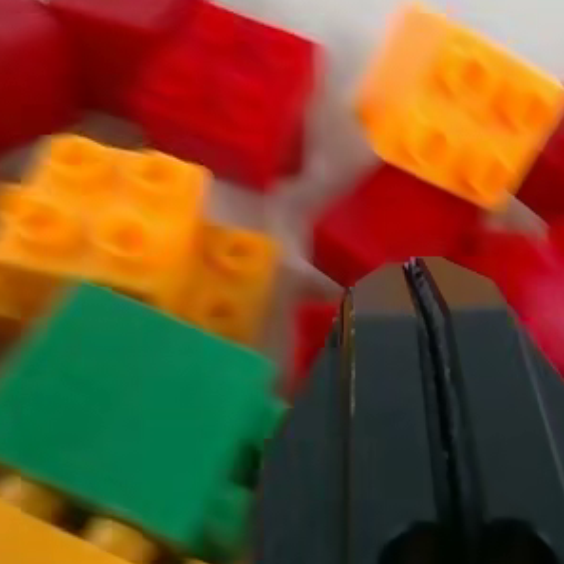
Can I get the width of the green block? ~3.7 cm
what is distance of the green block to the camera ~10.5 cm
